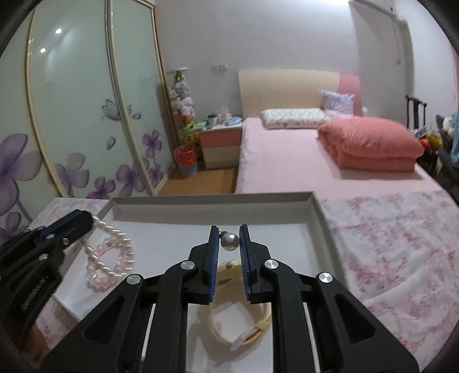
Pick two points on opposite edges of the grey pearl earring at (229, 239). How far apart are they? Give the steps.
Actual size: about 1.4 cm
Endpoints: (229, 232), (229, 251)
Size in the image = 251 - 232 = 19 px
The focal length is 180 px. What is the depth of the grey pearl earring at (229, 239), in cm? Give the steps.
Depth = focal length * actual size / size in the image = 180 * 1.4 / 19 = 13.3 cm
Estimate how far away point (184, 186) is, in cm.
176.8
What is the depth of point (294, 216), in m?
0.22
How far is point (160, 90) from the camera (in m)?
1.73
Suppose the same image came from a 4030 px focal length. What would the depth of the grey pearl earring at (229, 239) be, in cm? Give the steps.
Depth = focal length * actual size / size in the image = 4030 * 1.4 / 19 = 296.9 cm
